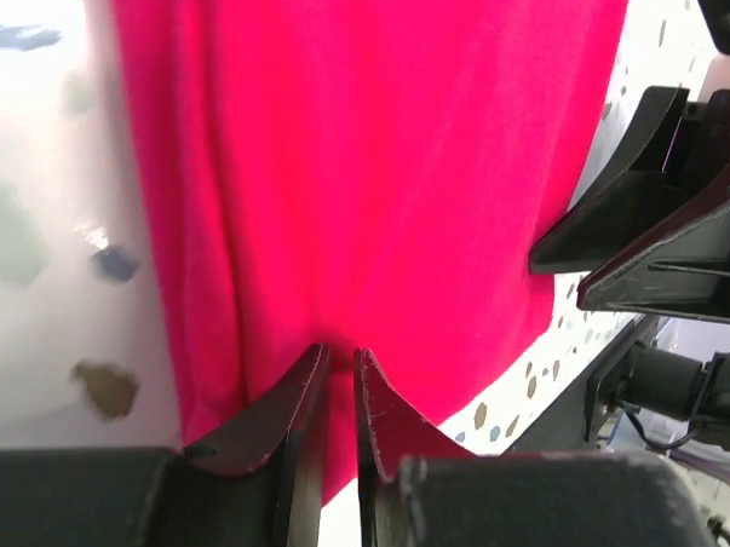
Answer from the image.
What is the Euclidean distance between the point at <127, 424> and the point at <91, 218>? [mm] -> 53
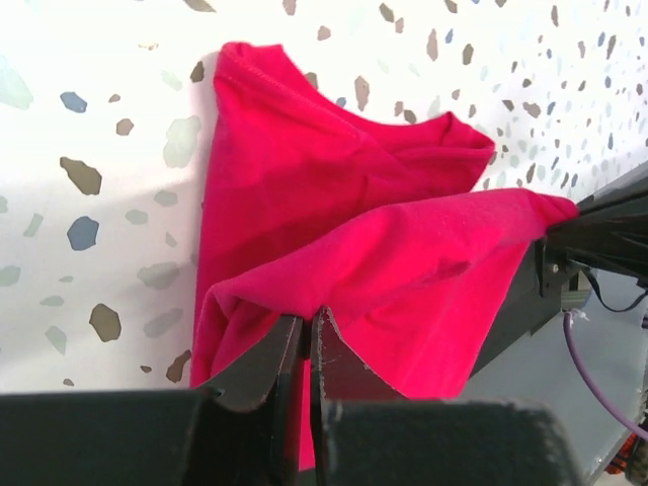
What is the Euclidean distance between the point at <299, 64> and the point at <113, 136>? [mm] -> 105
